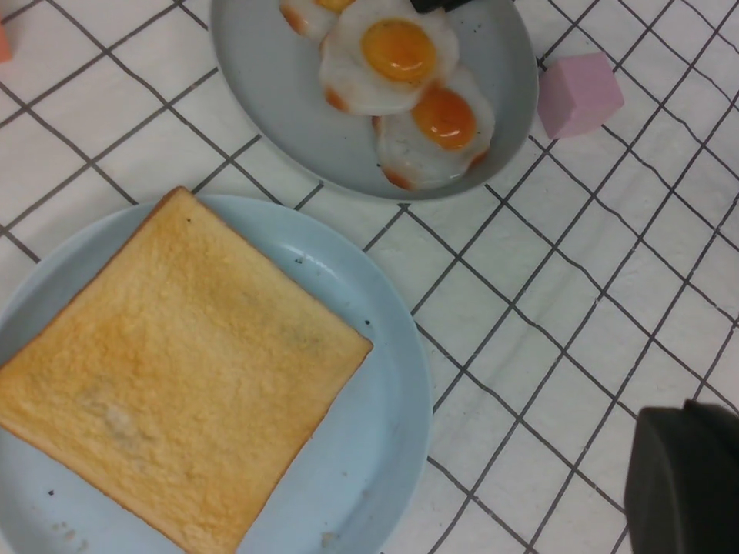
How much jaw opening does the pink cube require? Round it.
My estimate is 5 cm.
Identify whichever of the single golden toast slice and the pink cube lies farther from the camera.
The pink cube is more distant.
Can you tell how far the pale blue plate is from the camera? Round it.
Close to 34 cm.
